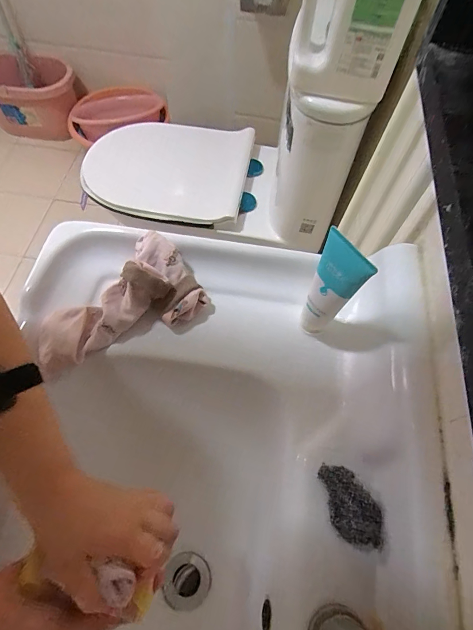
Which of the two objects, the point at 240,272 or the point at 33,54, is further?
the point at 33,54

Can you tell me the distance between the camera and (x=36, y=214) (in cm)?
163.3

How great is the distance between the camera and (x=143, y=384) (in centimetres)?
47.0

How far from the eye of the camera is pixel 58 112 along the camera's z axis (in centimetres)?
160.1

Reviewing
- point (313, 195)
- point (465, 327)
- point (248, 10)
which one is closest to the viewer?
point (465, 327)

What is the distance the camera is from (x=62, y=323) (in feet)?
1.381

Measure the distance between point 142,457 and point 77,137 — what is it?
1489 millimetres

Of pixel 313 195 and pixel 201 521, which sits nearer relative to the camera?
pixel 201 521

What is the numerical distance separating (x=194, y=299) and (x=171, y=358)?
0.080m

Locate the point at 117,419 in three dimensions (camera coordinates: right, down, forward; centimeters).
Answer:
(-15.8, 13.9, 47.8)

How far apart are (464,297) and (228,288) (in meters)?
0.358

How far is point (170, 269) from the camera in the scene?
0.459m

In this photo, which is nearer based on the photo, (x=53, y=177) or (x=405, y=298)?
(x=405, y=298)

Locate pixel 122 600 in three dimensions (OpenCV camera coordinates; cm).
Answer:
(-8.6, 21.6, 27.1)

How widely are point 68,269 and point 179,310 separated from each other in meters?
0.160

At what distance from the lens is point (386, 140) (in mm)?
531

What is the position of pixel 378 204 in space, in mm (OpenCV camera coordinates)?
(251, -195, 636)

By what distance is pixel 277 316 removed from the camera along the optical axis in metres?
0.483

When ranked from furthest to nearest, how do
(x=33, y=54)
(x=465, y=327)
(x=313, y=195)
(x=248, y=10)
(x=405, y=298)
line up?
(x=33, y=54) > (x=248, y=10) > (x=313, y=195) > (x=405, y=298) > (x=465, y=327)

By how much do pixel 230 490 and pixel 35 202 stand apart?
1628mm

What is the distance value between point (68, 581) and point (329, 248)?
0.355 metres

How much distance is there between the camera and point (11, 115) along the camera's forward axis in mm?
1617

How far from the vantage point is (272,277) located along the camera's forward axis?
0.485 m
